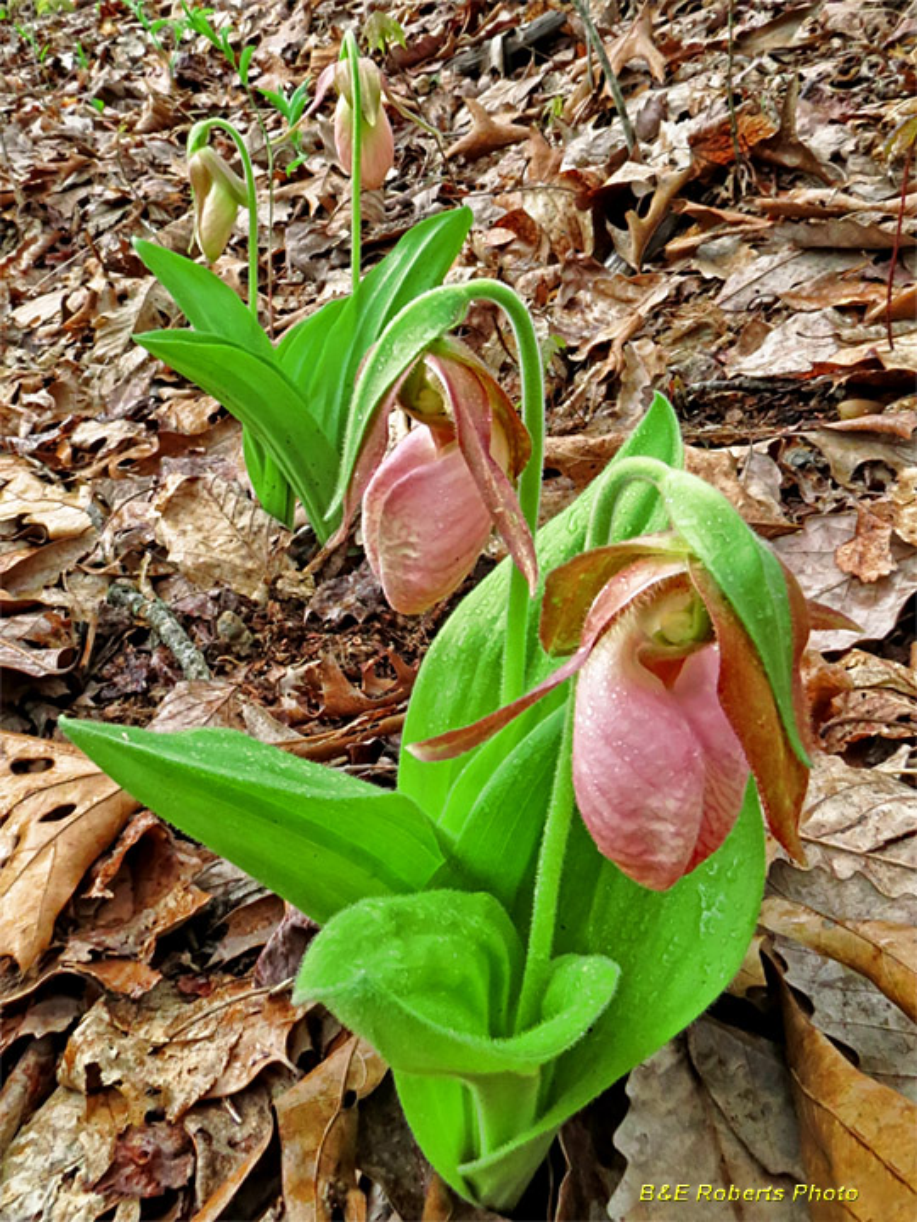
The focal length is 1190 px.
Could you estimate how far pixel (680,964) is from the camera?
255mm

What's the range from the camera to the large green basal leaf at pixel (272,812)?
250mm

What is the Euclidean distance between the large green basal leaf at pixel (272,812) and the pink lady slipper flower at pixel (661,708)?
86mm

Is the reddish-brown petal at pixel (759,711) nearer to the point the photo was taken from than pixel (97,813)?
yes

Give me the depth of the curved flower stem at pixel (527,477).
282mm

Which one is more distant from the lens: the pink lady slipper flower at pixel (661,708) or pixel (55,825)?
pixel (55,825)

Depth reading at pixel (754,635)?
197mm

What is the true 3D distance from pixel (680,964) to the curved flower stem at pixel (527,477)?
116mm

